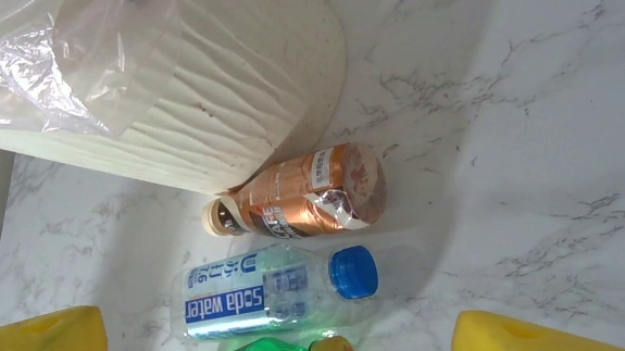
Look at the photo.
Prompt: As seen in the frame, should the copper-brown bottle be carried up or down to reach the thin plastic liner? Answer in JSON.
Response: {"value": "up"}

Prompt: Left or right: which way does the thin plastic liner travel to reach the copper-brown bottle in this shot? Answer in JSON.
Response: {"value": "right"}

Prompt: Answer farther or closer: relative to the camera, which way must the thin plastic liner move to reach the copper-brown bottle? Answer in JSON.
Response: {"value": "farther"}

